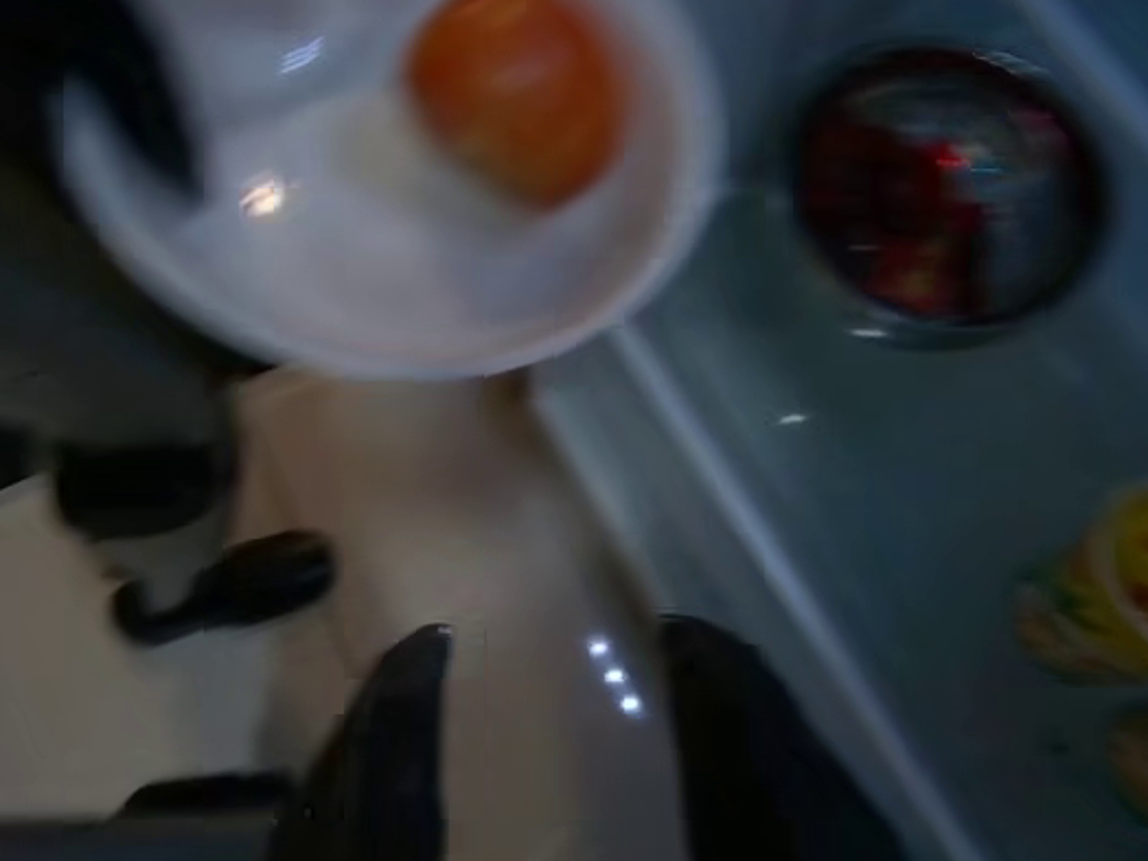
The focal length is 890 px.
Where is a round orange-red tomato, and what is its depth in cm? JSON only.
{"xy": [511, 66], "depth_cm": 24.5}
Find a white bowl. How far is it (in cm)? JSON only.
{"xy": [340, 250], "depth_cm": 27.1}
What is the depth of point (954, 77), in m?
0.479
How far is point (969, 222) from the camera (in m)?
0.479
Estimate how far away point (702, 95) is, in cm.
25.1
